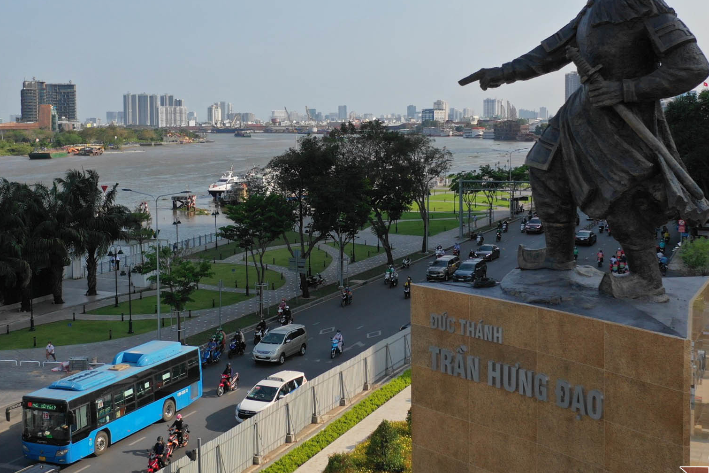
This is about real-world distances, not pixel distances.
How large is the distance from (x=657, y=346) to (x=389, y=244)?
45.9 metres

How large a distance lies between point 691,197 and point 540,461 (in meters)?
3.36

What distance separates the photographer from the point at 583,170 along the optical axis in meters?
9.56

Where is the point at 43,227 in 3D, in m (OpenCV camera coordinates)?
(-15.92, -0.46, 39.65)

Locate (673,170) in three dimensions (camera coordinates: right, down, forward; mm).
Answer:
(3573, -751, 8917)

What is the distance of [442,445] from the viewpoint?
9918mm

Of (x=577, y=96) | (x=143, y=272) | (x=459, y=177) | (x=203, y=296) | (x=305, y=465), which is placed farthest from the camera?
(x=459, y=177)

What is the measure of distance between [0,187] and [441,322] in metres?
36.0

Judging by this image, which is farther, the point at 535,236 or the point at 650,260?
the point at 535,236

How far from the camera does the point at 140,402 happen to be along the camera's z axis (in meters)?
23.5

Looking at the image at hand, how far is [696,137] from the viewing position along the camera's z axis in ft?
138

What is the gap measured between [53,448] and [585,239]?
41.0m

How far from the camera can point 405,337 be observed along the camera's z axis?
28.4 meters

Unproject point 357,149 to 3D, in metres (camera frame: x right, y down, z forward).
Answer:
(0.16, -5.42, 48.33)

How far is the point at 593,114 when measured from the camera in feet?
30.6

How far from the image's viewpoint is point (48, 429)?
20.9m

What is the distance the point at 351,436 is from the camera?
20.9 metres

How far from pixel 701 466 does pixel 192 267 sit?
28.1m

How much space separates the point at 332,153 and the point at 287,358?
17.4 metres

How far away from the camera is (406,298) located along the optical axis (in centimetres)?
4266

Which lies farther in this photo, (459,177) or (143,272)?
(459,177)

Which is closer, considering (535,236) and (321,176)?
(321,176)

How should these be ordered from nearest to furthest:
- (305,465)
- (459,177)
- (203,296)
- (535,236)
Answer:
1. (305,465)
2. (203,296)
3. (535,236)
4. (459,177)
